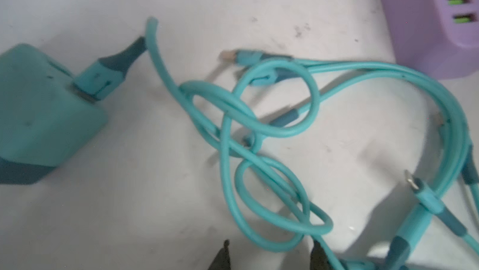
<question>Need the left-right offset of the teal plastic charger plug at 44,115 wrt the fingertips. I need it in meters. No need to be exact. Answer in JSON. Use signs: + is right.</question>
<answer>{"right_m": -0.09}</answer>
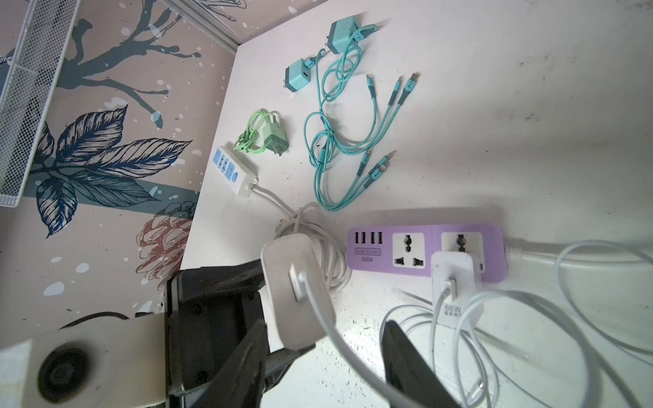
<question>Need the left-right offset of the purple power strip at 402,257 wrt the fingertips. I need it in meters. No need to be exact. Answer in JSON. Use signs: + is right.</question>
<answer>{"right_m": 0.09}</answer>
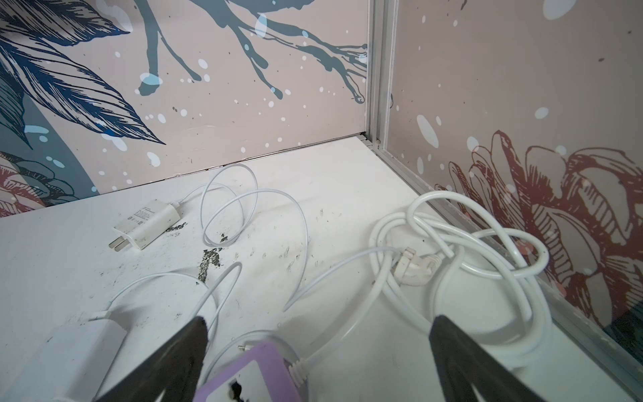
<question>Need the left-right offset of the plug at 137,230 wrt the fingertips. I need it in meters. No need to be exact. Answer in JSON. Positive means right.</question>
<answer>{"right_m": -0.22}</answer>
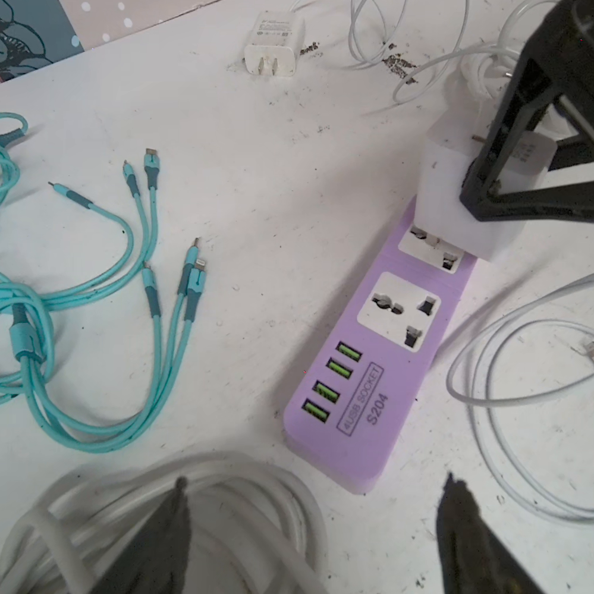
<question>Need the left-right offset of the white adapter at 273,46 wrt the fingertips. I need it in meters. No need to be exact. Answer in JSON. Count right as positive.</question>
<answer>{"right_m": -0.03}</answer>
